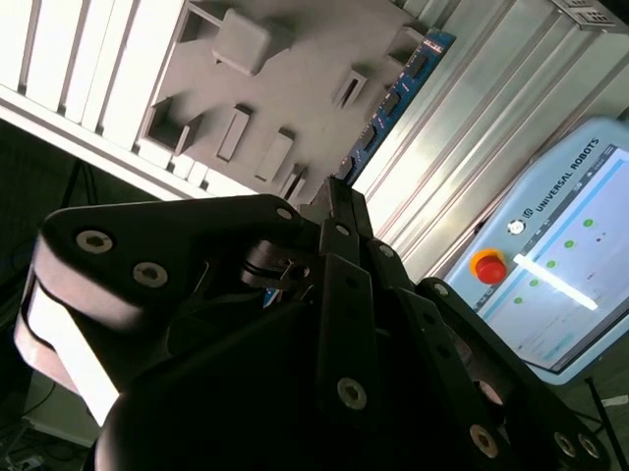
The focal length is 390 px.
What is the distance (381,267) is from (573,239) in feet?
1.23

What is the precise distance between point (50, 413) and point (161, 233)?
7.507 ft

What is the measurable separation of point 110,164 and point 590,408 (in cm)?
211.3

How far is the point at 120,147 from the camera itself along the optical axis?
1.346 feet

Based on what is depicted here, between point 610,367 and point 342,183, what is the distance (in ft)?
6.73

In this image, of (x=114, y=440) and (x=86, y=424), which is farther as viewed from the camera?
(x=86, y=424)

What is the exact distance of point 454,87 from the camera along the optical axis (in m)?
0.36

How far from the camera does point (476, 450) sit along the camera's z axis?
0.211 feet

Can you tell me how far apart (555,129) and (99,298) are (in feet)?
1.39

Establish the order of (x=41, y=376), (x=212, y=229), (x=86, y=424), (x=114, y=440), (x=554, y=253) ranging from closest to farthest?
(x=114, y=440)
(x=212, y=229)
(x=554, y=253)
(x=41, y=376)
(x=86, y=424)

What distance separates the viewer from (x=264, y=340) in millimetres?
74

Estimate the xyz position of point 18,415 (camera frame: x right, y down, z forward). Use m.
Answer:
(-1.416, 0.876, 1.847)

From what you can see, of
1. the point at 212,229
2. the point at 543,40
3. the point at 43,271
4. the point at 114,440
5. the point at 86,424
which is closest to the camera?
the point at 114,440

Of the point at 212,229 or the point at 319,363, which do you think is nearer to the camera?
the point at 319,363

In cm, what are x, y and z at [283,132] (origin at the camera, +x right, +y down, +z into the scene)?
(-2.9, -9.8, 38.1)

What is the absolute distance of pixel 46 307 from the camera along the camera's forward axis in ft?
0.24

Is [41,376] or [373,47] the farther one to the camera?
[41,376]

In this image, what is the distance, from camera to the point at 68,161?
4.243 ft

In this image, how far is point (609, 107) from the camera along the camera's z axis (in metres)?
0.36

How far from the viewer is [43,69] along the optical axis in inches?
14.68

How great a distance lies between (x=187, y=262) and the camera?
0.08 m

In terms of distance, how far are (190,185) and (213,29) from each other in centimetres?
16.2

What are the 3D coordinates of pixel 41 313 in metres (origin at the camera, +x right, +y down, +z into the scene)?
(-0.055, 0.016, 0.078)
